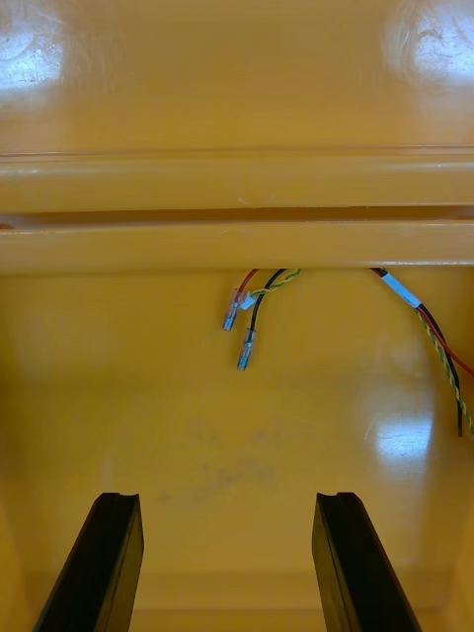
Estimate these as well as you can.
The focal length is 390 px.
> what is distance of the spot at (369, 416) to the camera
No need to be exact. Write numbers in words.
Twenty-three centimetres
> Quick one: depth of the spot at (129, 93)? No need to be exact. Write numbers in words.
Seventeen centimetres
> How far is the spot at (35, 139) from where the picture was taken? No need to be exact. Write numbers in words.
Seventeen centimetres
